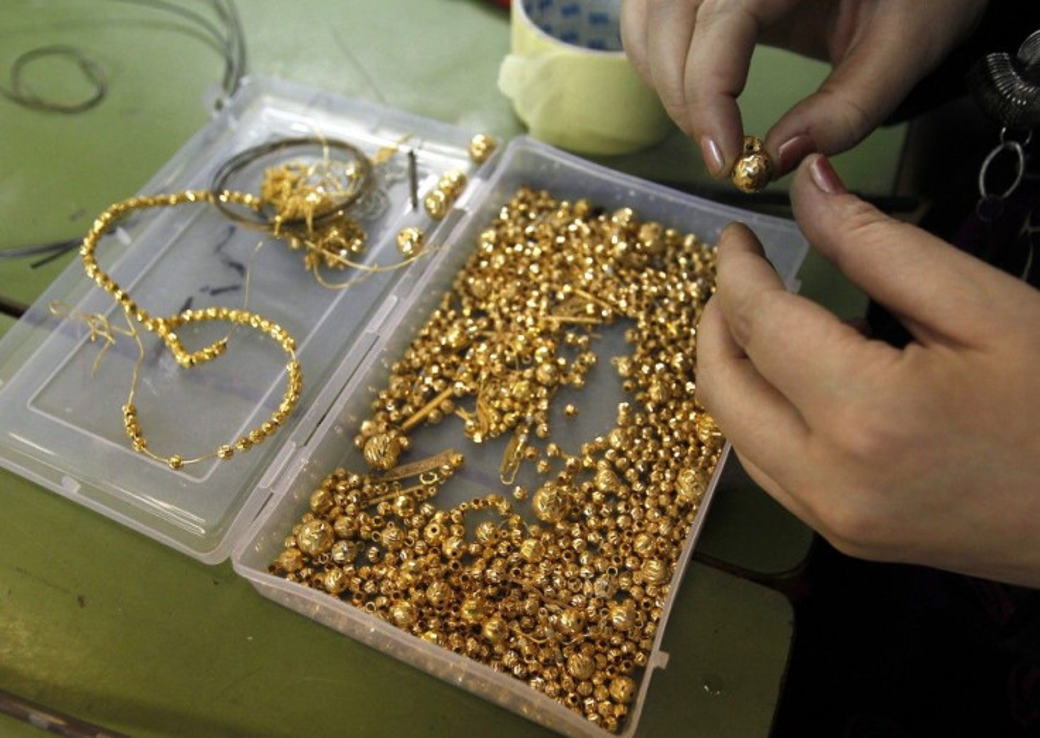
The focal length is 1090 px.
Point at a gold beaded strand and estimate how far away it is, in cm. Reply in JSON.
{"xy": [190, 318], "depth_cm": 36.4}
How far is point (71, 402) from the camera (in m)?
0.348
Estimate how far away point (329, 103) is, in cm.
42.4
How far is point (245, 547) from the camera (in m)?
0.309
